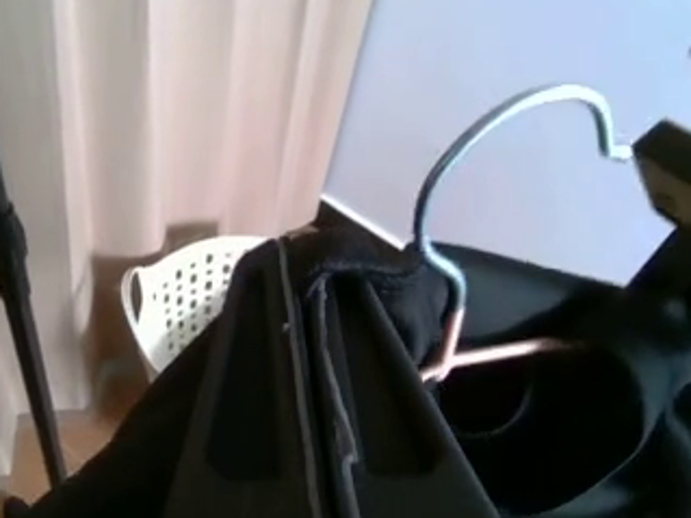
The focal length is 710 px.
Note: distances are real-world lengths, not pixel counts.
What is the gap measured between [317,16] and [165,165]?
0.388 metres

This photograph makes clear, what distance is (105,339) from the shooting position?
122.8 centimetres

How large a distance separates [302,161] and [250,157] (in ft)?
0.719

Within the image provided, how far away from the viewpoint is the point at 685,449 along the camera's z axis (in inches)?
10.10

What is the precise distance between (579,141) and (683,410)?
3.552 ft

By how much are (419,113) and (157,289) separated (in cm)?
64.5

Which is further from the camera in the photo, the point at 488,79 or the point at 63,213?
the point at 488,79

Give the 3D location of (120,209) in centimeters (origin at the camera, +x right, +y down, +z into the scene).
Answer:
(-35.9, -8.0, 108.0)

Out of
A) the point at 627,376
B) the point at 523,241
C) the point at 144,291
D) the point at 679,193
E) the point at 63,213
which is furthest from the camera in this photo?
the point at 523,241

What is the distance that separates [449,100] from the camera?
1.403 metres

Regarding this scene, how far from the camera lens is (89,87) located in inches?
35.42

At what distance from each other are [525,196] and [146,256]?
0.719 m

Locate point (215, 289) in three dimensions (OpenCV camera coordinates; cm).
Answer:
(-25.3, 5.8, 132.8)

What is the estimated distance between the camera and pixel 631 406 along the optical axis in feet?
0.771

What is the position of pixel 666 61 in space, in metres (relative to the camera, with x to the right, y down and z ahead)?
(0.472, -0.293, 1.141)

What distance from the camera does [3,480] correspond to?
113.9 centimetres

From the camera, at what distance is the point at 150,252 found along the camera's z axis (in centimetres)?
118.3

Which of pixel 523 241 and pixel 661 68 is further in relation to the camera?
pixel 523 241

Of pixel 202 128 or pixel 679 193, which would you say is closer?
pixel 679 193

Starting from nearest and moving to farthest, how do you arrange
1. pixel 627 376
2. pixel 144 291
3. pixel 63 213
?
pixel 627 376 < pixel 63 213 < pixel 144 291

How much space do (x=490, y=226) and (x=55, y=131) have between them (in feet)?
3.014

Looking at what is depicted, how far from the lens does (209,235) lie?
1395 mm

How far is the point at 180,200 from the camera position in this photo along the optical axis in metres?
1.228
